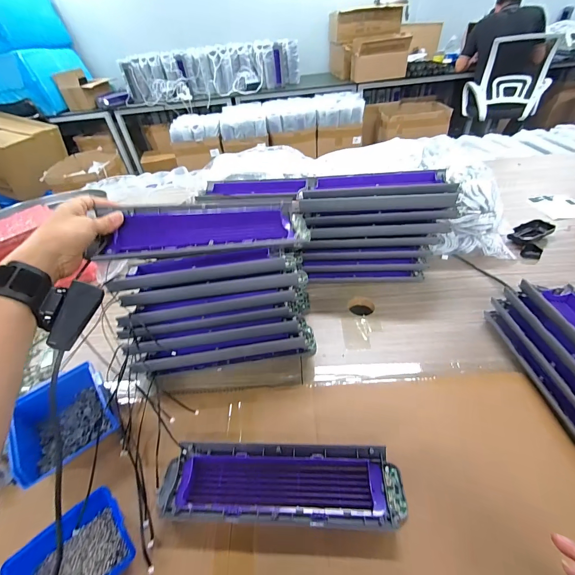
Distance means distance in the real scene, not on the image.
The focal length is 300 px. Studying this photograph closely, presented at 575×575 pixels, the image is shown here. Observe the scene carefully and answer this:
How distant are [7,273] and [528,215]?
43.88 inches

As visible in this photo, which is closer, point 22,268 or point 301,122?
point 22,268

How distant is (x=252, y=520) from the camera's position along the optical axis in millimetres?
343

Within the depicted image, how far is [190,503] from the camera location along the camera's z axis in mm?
366

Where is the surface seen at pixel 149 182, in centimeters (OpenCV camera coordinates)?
(-69.0, -52.8, 151.7)

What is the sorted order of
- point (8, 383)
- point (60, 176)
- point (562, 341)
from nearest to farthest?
point (8, 383), point (562, 341), point (60, 176)

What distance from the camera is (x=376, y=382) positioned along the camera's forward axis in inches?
18.66

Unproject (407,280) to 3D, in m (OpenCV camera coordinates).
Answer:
(0.257, -0.014, 0.648)

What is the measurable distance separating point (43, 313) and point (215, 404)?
265 mm

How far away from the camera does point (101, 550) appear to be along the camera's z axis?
13.28 inches

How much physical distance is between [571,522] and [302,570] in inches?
11.98

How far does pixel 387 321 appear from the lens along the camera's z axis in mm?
574

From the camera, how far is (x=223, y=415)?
0.46 m

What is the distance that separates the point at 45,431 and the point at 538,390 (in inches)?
28.46

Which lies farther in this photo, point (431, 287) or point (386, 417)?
point (431, 287)

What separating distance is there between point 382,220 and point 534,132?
60.55 inches

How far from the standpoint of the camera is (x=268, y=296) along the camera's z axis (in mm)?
487

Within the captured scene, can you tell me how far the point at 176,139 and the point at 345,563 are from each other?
2.74 metres

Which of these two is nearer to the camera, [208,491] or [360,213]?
[208,491]

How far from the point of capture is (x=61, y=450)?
1.385 ft

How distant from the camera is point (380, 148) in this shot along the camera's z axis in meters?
0.81

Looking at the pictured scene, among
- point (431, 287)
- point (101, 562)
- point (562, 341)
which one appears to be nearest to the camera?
point (101, 562)

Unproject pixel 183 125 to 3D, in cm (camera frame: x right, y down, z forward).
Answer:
(-84.0, -131.0, 244.9)
